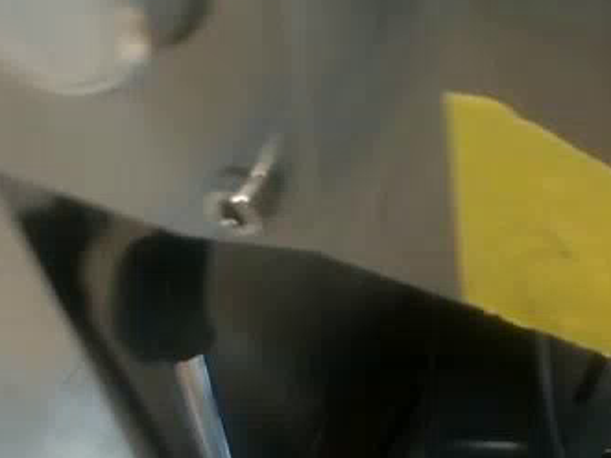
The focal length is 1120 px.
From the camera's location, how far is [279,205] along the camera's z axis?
17.0 cm

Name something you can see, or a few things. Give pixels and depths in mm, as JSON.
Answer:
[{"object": "screw", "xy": [240, 209], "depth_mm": 169}, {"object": "espresso machine", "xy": [440, 4], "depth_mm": 128}]

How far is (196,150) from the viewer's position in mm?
170

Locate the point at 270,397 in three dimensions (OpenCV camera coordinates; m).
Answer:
(-0.010, 0.046, 0.301)

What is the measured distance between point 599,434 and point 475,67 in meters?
0.233

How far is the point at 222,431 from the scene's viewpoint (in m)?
0.265

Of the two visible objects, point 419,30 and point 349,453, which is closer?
point 419,30

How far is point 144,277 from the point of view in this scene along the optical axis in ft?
0.741

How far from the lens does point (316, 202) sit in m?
0.165

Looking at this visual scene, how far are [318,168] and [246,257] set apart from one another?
102 mm

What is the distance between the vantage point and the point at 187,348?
9.32 inches

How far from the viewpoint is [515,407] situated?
18.5cm

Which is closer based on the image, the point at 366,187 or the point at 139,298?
the point at 366,187

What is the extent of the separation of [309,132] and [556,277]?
0.039 metres

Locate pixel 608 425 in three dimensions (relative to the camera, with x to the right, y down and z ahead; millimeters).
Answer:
(93, 60, 340)

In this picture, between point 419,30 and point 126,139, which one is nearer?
point 419,30

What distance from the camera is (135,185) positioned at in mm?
184
